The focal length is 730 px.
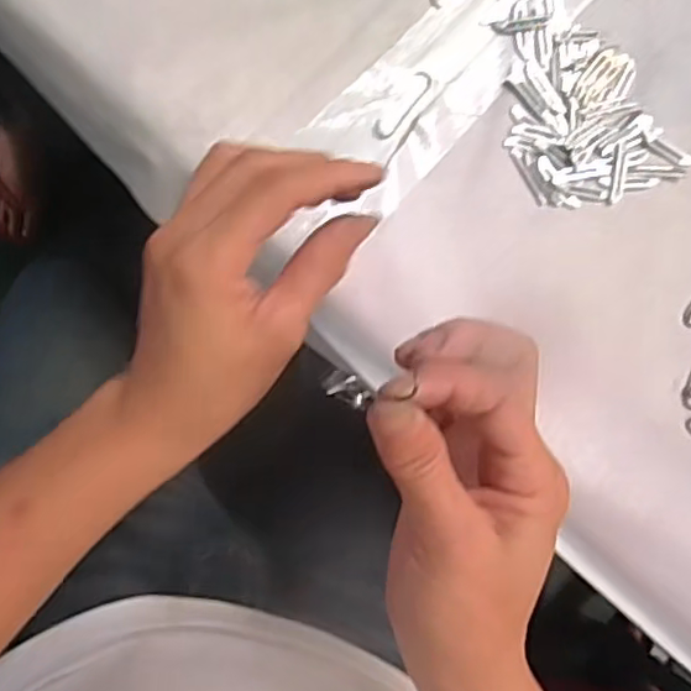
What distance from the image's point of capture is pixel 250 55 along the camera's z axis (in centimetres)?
38.1

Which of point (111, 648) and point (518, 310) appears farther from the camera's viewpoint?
point (518, 310)

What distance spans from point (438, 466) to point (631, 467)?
0.21 m

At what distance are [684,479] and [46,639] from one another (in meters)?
0.35

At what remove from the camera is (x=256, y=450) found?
1.970ft

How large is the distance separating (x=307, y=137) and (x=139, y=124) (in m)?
0.09

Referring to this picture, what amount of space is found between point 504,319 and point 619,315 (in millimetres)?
66

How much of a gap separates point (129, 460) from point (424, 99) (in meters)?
0.25

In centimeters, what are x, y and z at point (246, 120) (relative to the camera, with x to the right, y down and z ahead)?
(-5.3, -11.9, 38.1)

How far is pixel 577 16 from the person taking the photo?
414mm

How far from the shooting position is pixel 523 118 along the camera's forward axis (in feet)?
1.33

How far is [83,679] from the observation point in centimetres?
35.6

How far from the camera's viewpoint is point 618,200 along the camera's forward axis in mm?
412

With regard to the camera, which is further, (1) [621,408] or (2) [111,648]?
(1) [621,408]

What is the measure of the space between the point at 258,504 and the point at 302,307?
36.0cm

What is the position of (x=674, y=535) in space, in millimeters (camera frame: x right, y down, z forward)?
(178, 103, 411)

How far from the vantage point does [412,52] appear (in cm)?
39.8

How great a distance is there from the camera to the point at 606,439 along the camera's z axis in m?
0.41

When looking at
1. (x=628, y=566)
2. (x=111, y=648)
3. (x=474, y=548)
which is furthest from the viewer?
(x=628, y=566)

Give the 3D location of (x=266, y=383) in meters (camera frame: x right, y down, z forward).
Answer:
(-0.032, 0.015, 0.285)

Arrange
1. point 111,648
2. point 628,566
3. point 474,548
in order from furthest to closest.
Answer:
point 628,566, point 111,648, point 474,548

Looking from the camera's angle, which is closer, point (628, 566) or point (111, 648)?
point (111, 648)

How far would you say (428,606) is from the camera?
0.797ft
